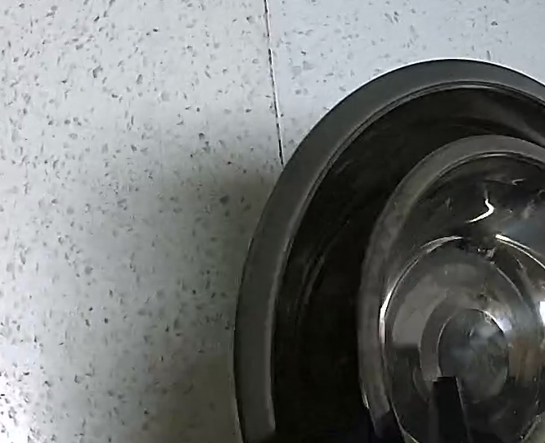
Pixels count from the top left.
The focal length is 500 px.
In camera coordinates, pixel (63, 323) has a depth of 0.140 m.
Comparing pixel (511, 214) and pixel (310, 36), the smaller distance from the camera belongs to pixel (511, 214).
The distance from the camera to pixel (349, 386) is 0.115 m.
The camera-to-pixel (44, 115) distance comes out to 0.151 m.
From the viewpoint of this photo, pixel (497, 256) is 0.154 m away.
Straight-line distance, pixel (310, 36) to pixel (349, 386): 0.136 m.
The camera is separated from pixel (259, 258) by 0.115 m.
